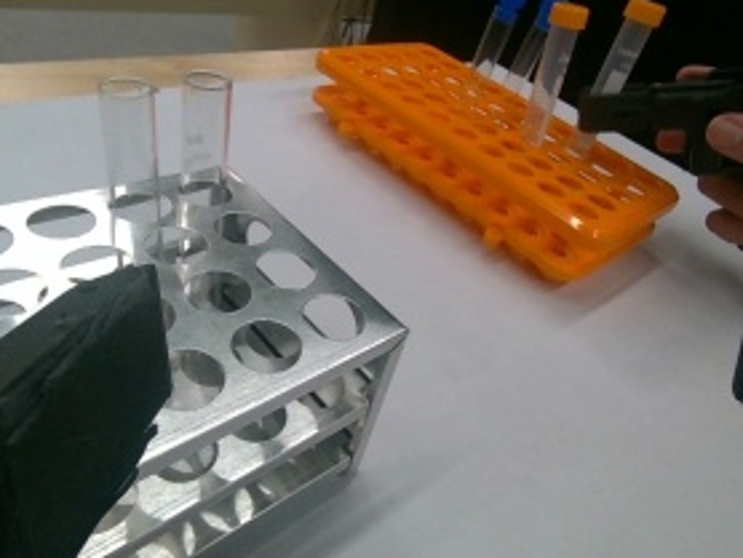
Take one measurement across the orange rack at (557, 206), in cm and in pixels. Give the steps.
Actual size ≈ 24.3 cm
Opposite edges: (319, 59), (631, 246)
Size in pixels = √((631 − 319)² + (246 − 59)²) = 364 px
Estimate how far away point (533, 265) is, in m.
0.35
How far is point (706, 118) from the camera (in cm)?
32.5
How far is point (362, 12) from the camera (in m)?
1.85
